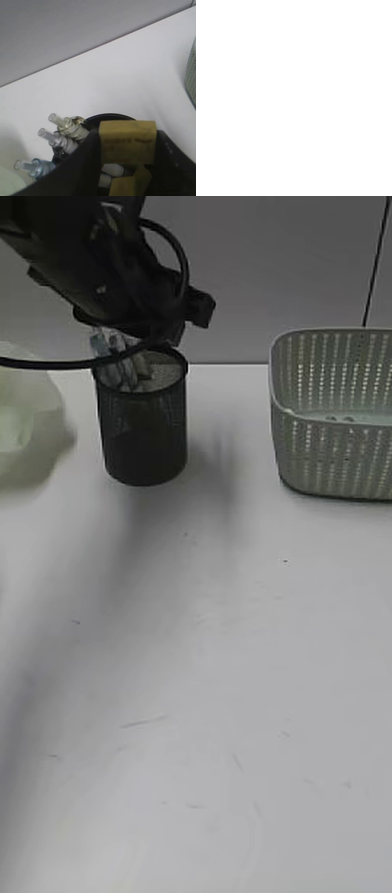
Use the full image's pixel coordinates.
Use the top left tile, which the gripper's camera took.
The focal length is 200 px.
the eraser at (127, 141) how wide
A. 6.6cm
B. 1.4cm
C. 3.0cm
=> C
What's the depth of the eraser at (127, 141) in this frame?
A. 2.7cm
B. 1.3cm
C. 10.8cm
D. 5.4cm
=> C
